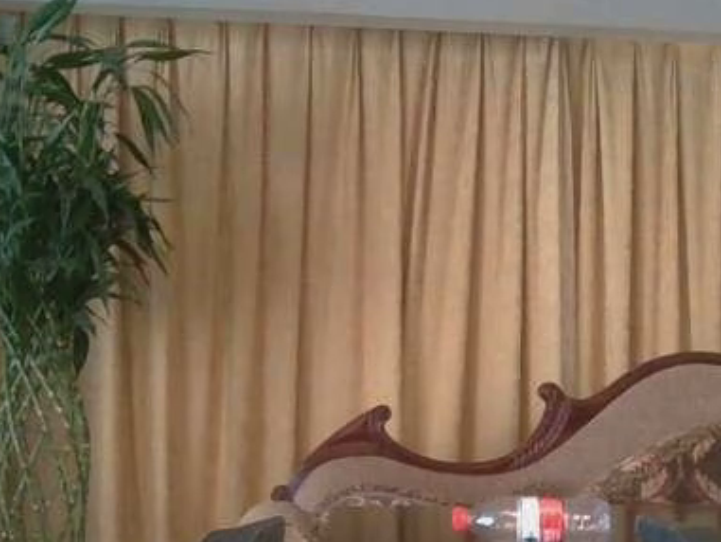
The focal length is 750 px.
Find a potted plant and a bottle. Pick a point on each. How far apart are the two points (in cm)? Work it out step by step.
Potted plant: pixel (29, 205), depth ≈ 205.8 cm
Bottle: pixel (508, 520), depth ≈ 99.8 cm
Offset in the image plane ≈ 137.0 cm
Depth offset = 205.8 - 99.8 = 106.0 cm
Distance = sqrt(offset in the image plane^2 + depth offset^2) = sqrt(137.0^2 + 106.0^2) = 173.2 cm
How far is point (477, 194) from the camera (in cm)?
300.7
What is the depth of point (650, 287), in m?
3.099
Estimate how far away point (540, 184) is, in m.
3.001
